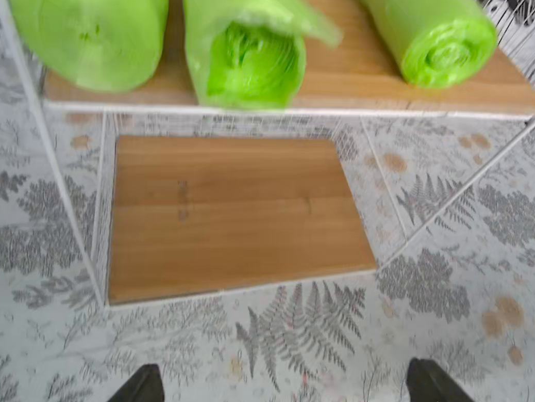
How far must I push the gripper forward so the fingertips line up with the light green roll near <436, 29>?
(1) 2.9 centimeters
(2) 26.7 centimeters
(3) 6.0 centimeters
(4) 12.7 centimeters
4
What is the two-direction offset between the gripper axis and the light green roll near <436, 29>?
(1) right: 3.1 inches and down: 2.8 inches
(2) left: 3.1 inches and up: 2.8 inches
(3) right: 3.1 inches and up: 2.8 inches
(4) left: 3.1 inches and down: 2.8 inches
3
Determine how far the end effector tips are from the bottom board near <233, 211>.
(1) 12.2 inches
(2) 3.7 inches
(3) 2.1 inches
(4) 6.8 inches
1
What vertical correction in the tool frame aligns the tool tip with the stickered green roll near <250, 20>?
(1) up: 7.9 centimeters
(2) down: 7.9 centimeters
1
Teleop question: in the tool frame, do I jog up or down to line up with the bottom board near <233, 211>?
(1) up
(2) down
2
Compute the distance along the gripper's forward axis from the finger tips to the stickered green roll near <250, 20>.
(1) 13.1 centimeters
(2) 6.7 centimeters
2
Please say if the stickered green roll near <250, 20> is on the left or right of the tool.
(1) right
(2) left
2
